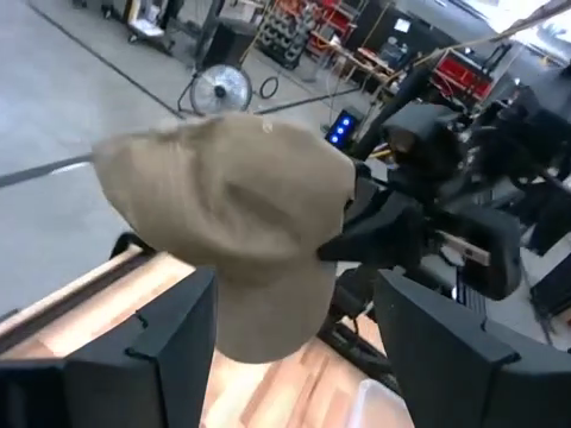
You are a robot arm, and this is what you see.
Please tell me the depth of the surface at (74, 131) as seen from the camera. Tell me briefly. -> 7.9 ft from the camera.
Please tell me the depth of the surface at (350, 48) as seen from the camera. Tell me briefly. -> 15.9 ft from the camera.
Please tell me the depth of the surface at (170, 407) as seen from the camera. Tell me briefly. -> 0.2 ft from the camera.
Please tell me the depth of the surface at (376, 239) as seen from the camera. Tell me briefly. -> 1.0 ft from the camera.
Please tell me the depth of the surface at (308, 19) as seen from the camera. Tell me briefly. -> 15.7 ft from the camera.
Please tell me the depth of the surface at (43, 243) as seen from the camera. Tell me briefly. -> 5.5 ft from the camera.
